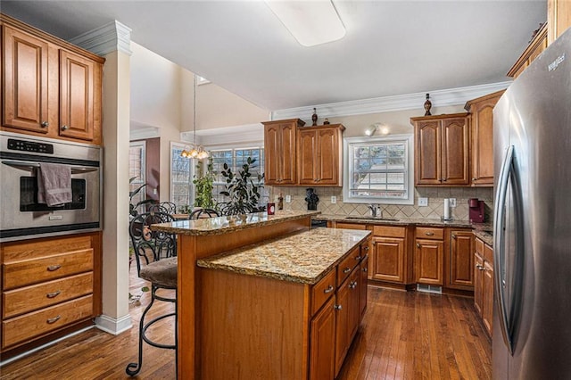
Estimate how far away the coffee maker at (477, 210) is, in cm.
384.2
